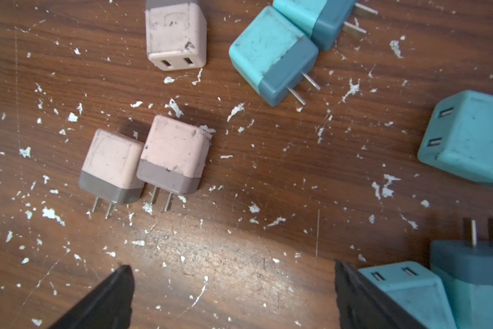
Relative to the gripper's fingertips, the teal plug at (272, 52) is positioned 29 mm right, 84 mm up and 86 mm forward.
